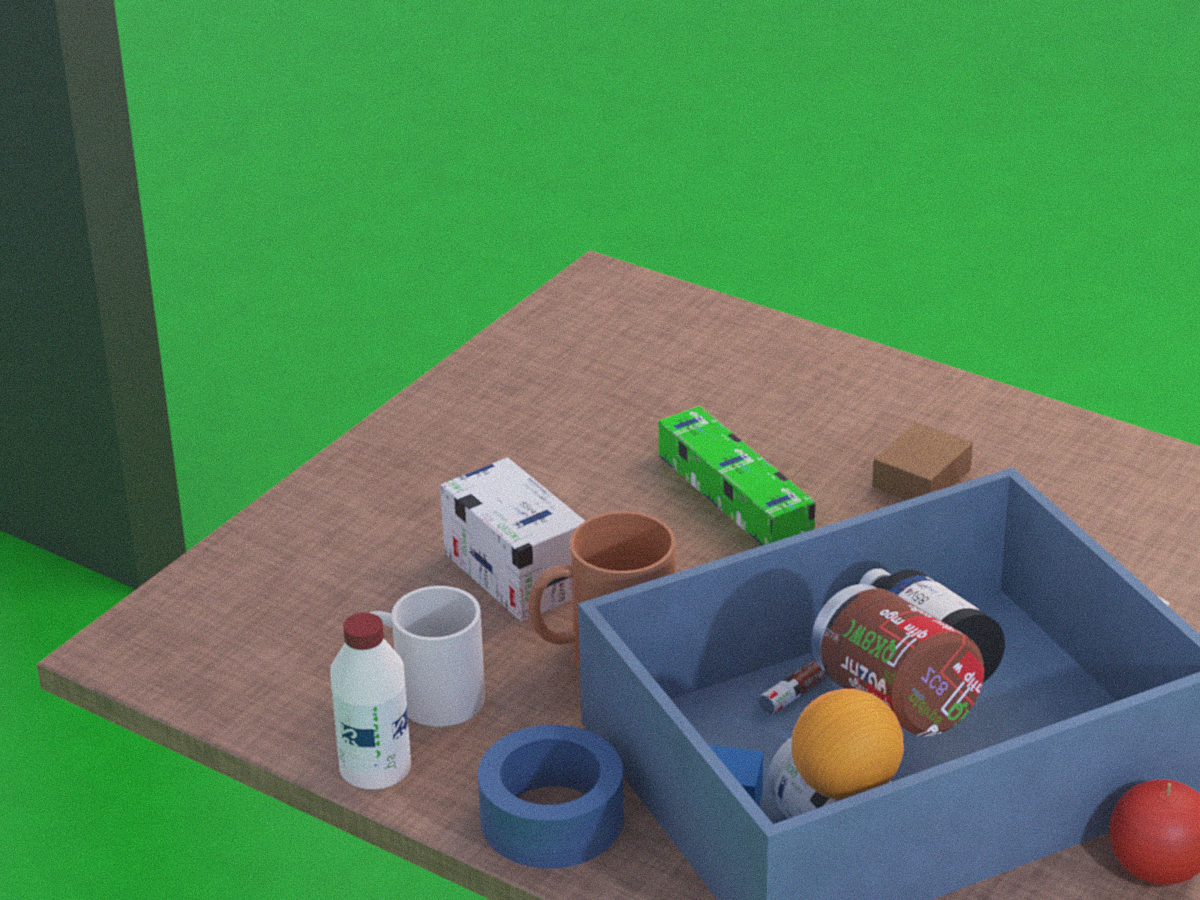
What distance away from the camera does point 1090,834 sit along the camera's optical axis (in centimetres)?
202.1

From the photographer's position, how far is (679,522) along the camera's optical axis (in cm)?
237.4

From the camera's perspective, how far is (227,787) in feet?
10.848

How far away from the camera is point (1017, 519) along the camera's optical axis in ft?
7.286

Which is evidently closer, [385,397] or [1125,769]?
[1125,769]

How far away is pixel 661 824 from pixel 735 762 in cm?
7.4

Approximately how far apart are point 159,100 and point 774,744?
3.036 m

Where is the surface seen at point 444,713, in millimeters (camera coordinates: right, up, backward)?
(-124, -210, -2141)

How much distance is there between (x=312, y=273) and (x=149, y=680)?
7.200ft

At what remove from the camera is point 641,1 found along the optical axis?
5.185 m

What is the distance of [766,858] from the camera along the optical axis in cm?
187.0

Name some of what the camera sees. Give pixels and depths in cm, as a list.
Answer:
- battery (792, 687): 215.0 cm
- bottle (370, 706): 204.1 cm

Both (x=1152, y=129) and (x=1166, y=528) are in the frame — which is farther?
(x=1152, y=129)

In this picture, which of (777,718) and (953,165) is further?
(953,165)

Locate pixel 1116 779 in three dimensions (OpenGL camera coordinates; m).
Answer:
(0.385, -0.245, -2.001)

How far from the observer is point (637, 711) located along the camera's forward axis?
6.644ft

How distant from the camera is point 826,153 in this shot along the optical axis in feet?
15.264

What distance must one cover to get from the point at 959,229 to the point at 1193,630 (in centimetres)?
244.0
